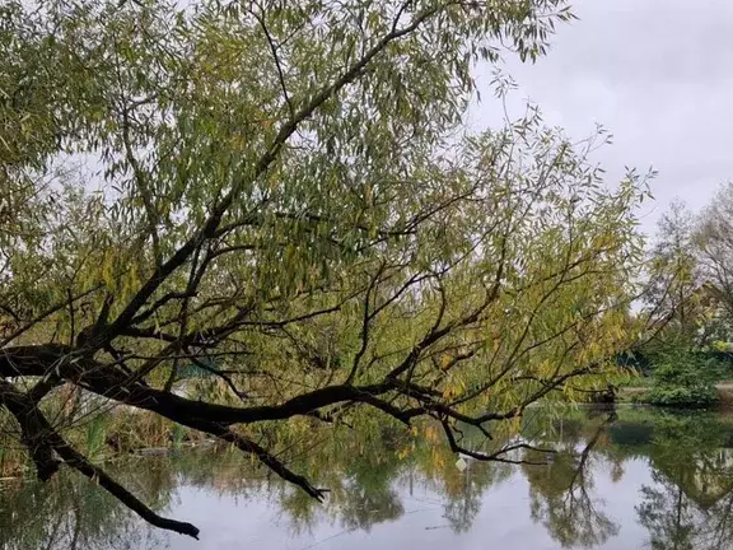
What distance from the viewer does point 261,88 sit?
4.30 meters

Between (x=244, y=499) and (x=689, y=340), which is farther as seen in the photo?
(x=689, y=340)

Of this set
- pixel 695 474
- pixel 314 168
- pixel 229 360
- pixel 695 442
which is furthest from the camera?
pixel 695 442

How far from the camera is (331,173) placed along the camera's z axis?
3596 millimetres

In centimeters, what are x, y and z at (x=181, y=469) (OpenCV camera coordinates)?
(-295, 310, 1288)

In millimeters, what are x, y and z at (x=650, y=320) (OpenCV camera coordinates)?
(1904, 304, 5392)

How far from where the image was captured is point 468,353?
4788mm

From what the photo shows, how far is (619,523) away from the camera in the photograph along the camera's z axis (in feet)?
31.2

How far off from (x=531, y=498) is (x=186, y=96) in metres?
8.61

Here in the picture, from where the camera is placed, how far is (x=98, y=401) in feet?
16.5

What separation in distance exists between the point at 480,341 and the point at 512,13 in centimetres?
178

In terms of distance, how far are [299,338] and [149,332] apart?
1.11 metres

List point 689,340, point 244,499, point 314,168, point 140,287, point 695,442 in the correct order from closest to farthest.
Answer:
1. point 314,168
2. point 140,287
3. point 244,499
4. point 695,442
5. point 689,340

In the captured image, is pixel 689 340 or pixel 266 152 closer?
pixel 266 152

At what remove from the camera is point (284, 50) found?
4.39m

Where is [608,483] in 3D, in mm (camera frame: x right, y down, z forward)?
(3779, 3236, 12323)

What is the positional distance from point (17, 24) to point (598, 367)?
13.2 ft

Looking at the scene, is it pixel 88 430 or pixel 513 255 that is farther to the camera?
pixel 88 430

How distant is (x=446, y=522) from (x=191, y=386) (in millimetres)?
4773

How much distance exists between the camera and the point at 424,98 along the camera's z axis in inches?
158

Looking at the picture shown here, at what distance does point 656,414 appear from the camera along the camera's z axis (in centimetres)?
2647

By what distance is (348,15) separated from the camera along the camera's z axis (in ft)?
13.4

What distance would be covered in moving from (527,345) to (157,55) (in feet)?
8.71
